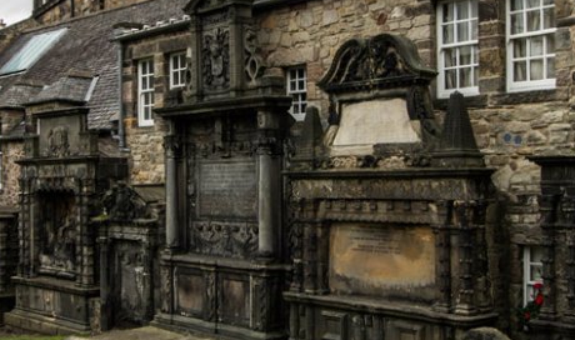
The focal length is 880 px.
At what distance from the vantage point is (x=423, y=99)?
40.6 feet

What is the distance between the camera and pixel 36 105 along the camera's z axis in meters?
20.3

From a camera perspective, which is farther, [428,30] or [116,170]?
[116,170]

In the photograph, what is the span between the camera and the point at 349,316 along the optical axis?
42.2 ft

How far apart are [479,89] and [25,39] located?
20739mm

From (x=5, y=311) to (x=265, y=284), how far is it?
9.59 m

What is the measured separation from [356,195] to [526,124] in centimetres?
247

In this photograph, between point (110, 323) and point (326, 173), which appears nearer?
point (326, 173)

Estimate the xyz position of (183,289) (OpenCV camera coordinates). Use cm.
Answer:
(-192, 218, 1609)

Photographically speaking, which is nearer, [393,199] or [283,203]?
[393,199]

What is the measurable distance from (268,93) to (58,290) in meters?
7.44

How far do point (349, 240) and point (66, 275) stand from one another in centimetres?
810

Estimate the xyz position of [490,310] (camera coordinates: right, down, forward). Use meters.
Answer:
(2.57, 1.79, 11.71)

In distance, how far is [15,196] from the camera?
22.9 m

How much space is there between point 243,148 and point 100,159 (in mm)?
4458

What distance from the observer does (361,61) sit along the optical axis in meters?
13.1

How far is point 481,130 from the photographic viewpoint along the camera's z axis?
1242 centimetres

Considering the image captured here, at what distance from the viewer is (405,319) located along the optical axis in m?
12.1

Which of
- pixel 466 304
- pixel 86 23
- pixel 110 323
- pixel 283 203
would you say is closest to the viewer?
pixel 466 304

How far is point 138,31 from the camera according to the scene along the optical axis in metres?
18.4

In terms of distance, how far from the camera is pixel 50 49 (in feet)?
88.5

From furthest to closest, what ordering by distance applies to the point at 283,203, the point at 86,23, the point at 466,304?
1. the point at 86,23
2. the point at 283,203
3. the point at 466,304

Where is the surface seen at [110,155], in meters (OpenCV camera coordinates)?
(-3.89, -0.31, 19.06)
